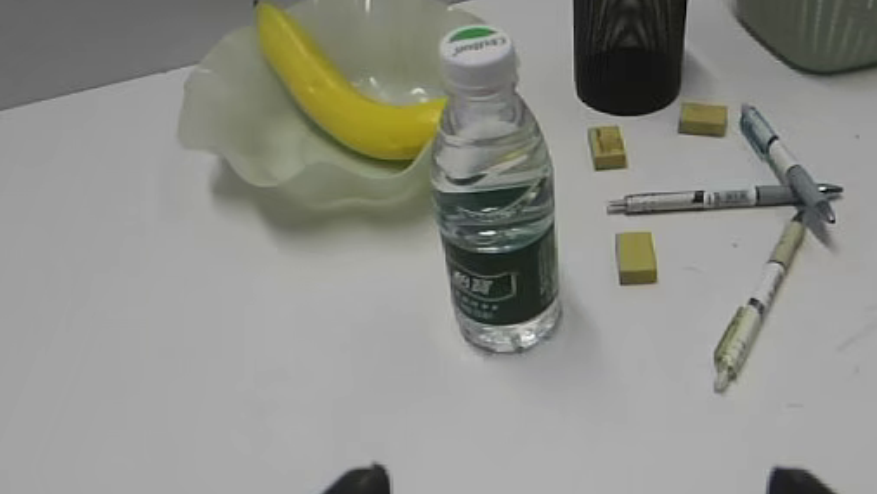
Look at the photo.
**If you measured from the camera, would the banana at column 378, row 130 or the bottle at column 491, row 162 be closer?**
the bottle

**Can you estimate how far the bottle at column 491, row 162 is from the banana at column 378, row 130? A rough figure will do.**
21 cm

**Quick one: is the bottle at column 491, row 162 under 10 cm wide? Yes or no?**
yes

